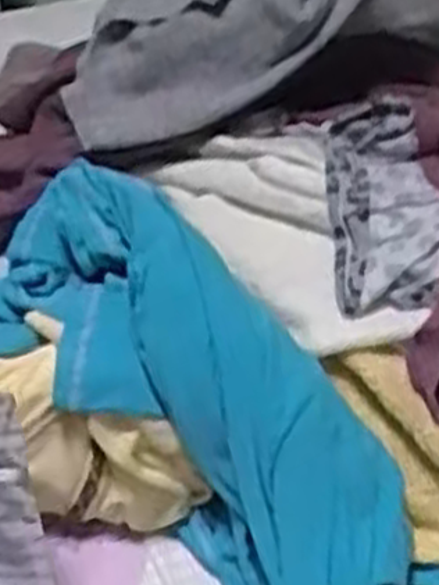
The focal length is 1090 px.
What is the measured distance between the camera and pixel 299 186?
2.440 ft

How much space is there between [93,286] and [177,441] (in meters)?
0.113

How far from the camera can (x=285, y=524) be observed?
0.627m

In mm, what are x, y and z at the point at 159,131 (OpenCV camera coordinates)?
(-42, -112, 779)

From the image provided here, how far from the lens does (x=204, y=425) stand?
25.24 inches

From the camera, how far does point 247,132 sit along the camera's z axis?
0.787 meters

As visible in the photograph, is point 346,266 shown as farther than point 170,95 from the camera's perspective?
No

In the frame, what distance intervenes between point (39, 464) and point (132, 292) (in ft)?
0.409

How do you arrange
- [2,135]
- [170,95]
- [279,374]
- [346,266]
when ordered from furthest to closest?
[2,135]
[170,95]
[346,266]
[279,374]

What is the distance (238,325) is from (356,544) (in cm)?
14.7

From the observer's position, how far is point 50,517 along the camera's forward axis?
2.355 feet

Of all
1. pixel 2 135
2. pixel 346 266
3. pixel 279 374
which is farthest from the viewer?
pixel 2 135

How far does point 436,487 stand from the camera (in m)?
0.681

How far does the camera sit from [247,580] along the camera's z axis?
0.659 metres

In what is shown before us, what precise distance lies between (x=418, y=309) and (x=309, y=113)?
176 mm

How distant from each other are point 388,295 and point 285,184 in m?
0.109

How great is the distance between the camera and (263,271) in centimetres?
74.0

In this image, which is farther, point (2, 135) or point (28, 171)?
point (2, 135)

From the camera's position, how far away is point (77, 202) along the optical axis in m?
0.720

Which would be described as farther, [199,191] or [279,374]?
[199,191]

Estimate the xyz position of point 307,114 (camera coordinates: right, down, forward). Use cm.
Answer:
(6.2, -12.4, 78.0)

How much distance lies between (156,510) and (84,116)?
0.930ft

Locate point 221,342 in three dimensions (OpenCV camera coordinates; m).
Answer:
(0.001, 0.030, 0.651)
